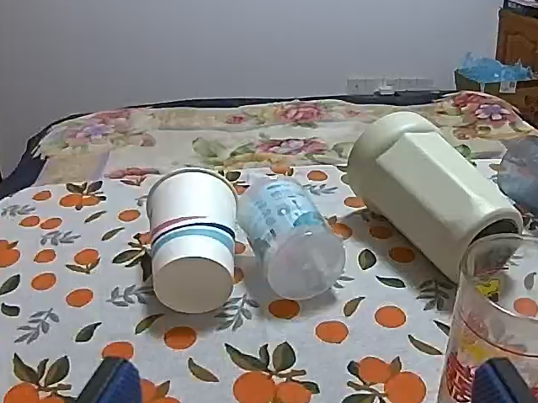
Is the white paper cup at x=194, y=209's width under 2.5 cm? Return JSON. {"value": false}
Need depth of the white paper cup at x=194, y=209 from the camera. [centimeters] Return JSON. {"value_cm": 33.7}
